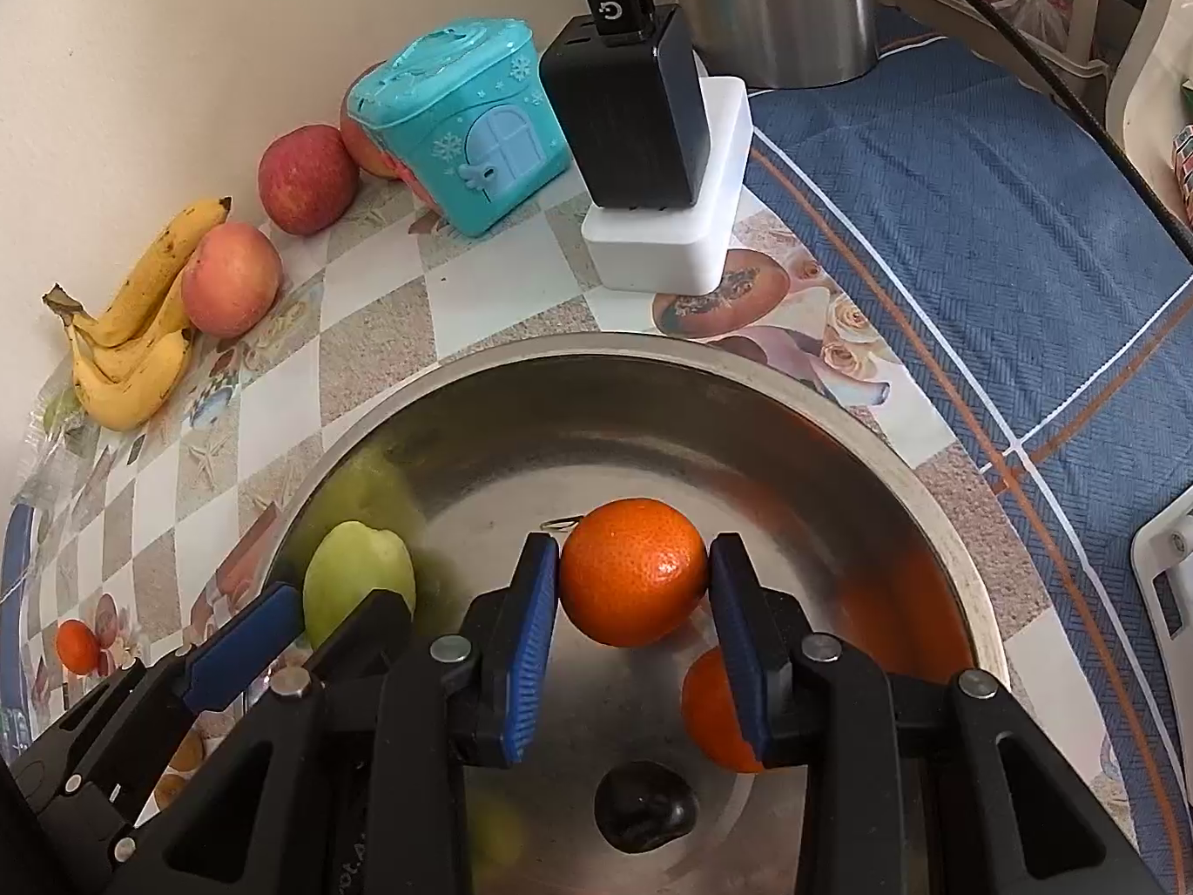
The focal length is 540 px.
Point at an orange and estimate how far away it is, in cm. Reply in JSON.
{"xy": [632, 569], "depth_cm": 10.7}
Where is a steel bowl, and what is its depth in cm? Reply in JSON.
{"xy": [511, 439], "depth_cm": 17.2}
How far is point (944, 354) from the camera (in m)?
0.157
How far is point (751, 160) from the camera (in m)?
0.221
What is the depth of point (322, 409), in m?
0.217
